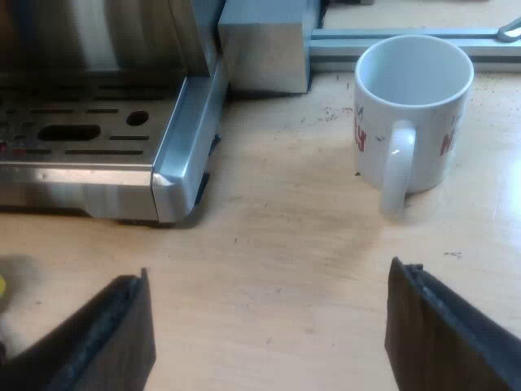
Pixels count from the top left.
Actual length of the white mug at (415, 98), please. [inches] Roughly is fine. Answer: 5 inches
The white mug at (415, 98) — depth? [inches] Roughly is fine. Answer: 16 inches
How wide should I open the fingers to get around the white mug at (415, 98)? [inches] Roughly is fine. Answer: 3 inches
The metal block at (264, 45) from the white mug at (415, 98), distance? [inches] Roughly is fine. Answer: 6 inches
